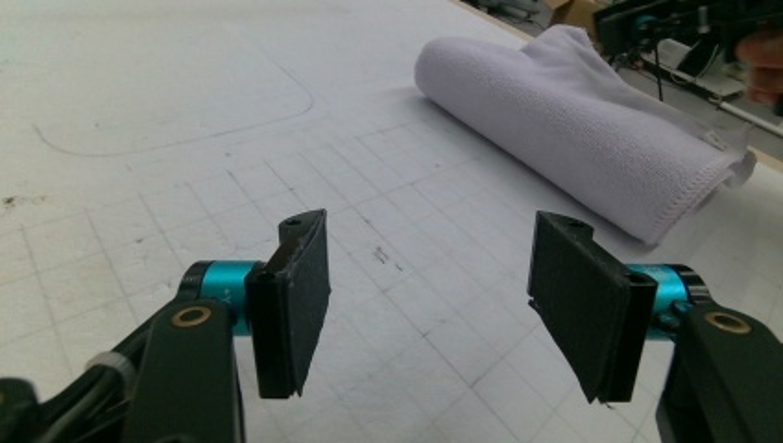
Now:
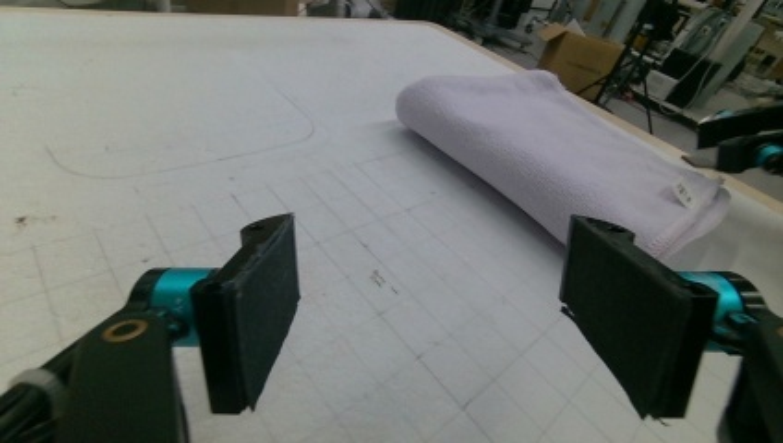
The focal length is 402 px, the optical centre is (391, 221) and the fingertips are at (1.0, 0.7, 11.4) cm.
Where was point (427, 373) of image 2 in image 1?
[433, 352]
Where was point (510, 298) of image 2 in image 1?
[519, 273]
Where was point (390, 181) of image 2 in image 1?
[393, 155]
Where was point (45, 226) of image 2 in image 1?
[34, 206]
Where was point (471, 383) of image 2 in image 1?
[479, 360]
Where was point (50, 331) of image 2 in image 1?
[42, 314]
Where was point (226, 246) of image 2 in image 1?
[223, 224]
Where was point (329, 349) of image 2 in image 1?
[331, 329]
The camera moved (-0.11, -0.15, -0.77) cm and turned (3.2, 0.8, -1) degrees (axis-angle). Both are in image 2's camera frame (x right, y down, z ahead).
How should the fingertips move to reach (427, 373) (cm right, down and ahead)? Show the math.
In image 1: (433, 352)
Lens distortion: small
With the camera's turn undone = (433, 352) rotated by (-3.2, -0.8, 1) degrees = (426, 378)
Shift in y = 378 - 373 = 5 px, too small to triangulate
Depth by eye ~ 15.3 cm
Right of the camera = (x - centre x) * depth / focal length = (427 - 391) * 15.3 / 402 = 1.4 cm
Down from the camera = (y - centre y) * depth / focal length = (373 - 221) * 15.3 / 402 = 5.8 cm
Offset = (right, down, depth) - fingertips = (1.4, 5.8, 15.3) - (1.0, 0.7, 11.4) = (0.4, 5.1, 3.9) cm
Between the fingers? no
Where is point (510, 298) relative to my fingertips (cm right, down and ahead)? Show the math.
In image 1: (519, 273)
Lens distortion: small
With the camera's turn undone = (519, 273) rotated by (-3.2, -0.8, 1) degrees = (513, 298)
Shift in x = 513 - 510 = 3 px, too small to triangulate
Depth by eye ~ 19.4 cm
Right of the camera = (x - centre x) * depth / focal length = (510 - 391) * 19.4 / 402 = 5.7 cm
Down from the camera = (y - centre y) * depth / focal length = (298 - 221) * 19.4 / 402 = 3.7 cm
Offset = (right, down, depth) - fingertips = (5.7, 3.7, 19.4) - (1.0, 0.7, 11.4) = (4.7, 3.0, 8.0) cm
Between the fingers? no
